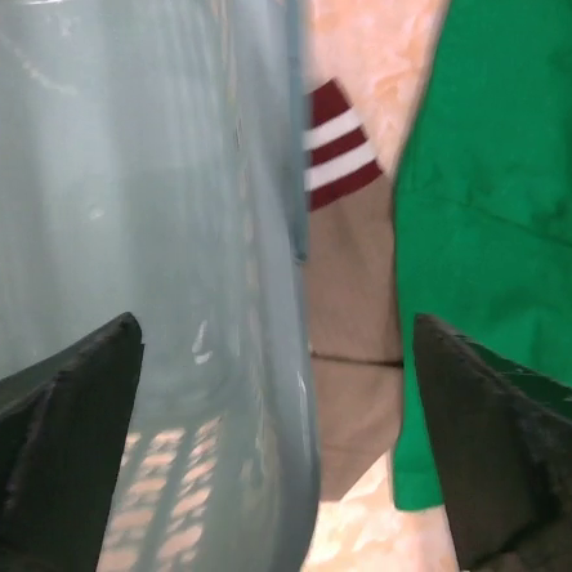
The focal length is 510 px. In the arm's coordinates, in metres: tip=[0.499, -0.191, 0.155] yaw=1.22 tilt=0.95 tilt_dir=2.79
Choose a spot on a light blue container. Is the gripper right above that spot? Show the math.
Light blue container: pixel (81, 120)
Spot straight below the gripper: (282, 316)
Offset right in the image ≈ -0.110 m
Offset up in the image ≈ 0.109 m
Image right, in the arm's axes = (cos(yaw), sin(yaw)) = (cos(1.22), sin(1.22)) = (0.344, 0.939)
Image up, in the arm's axes = (-sin(yaw), cos(yaw)) = (-0.939, 0.344)
Move = offset right × image right + offset up × image up = -0.110 × (0.344, 0.939) + 0.109 × (-0.939, 0.344) = (-0.140, -0.066) m
Goal = tip + move = (0.499, -0.191) + (-0.140, -0.066) = (0.359, -0.257) m
Distance to move = √((-0.140)² + (-0.066)²) = 0.155 m
Lined up (within 0.02 m)? 0.155 ≥ 0.02, so no
